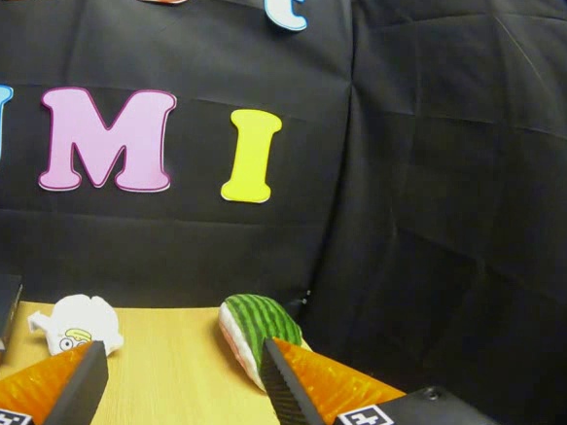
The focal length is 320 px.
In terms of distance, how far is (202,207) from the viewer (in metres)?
0.917

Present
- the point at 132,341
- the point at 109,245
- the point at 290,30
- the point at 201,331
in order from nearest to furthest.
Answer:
the point at 132,341 < the point at 201,331 < the point at 109,245 < the point at 290,30

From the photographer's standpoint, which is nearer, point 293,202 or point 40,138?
point 40,138

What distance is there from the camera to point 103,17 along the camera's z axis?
24.50 inches

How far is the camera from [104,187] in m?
0.754

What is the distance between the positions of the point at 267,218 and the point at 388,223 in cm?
39.6

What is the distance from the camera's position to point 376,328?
95.8 cm

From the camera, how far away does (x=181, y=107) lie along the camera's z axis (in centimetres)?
81.0

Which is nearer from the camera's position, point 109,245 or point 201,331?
point 201,331

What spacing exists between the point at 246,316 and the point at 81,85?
30.27 inches

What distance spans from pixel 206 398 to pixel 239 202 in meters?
0.655

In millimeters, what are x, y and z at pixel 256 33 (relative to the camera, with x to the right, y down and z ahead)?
(-42, -644, 864)

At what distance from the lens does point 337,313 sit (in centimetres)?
111.1

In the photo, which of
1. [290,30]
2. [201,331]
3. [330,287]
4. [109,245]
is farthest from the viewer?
[330,287]

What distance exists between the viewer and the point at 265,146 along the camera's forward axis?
38.41 inches

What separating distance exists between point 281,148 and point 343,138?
0.903 ft

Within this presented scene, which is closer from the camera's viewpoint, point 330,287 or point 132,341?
point 132,341

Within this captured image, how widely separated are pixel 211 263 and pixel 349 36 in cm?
109.1

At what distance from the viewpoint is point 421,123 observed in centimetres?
88.9

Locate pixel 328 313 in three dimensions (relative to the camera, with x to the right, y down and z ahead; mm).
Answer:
(187, 428, 1151)

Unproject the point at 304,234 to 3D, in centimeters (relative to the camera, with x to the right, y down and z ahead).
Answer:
(7.9, 9.0, 114.6)

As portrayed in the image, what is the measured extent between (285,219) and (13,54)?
40.62 inches

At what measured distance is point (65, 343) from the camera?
16.85 inches
